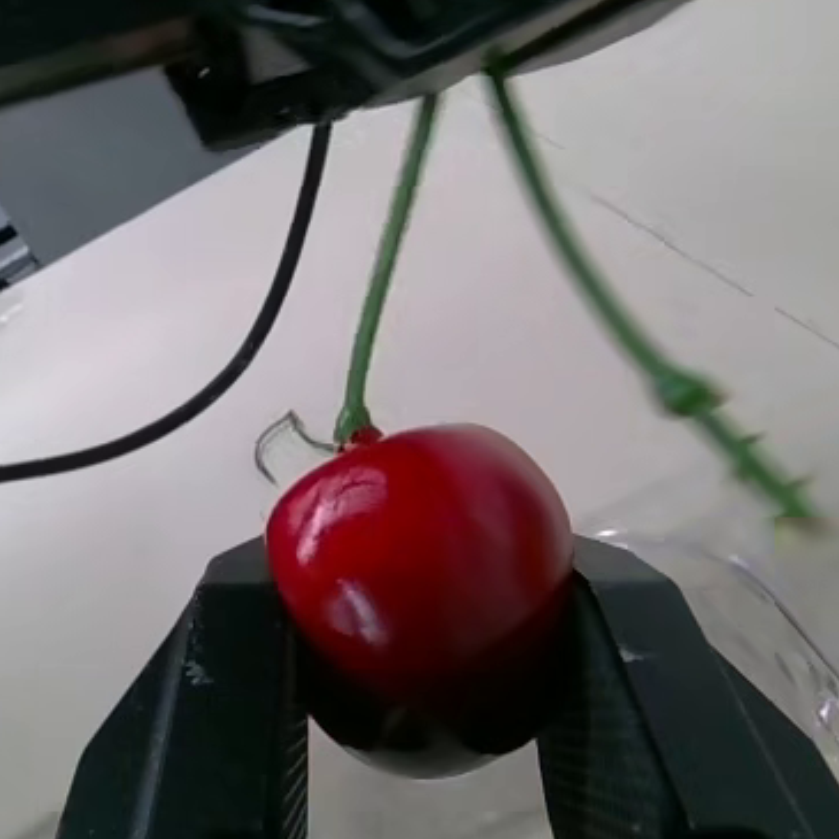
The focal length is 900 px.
Q: Give your best guess for how wide the shiny red cherry is.
A: 2.4cm
Q: How far away from the viewer does the shiny red cherry sit?
A: 7.2cm
